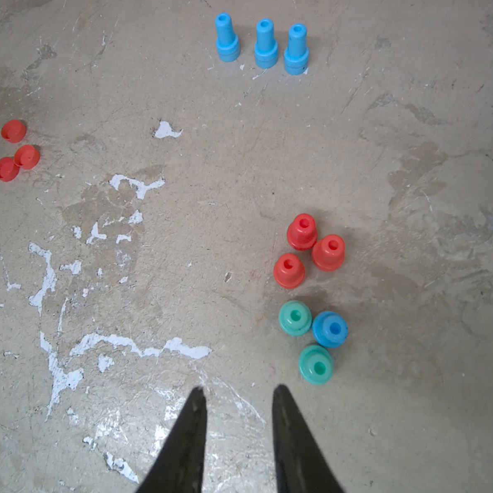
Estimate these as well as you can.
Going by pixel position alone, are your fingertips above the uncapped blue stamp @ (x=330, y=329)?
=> No.
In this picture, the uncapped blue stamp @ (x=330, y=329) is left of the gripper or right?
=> Going by the photo, right.
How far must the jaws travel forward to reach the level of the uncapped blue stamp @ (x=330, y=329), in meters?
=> 0.092 m.
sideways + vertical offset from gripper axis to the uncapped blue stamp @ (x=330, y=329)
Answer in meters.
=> Shift 0.066 m right and 0.054 m down.
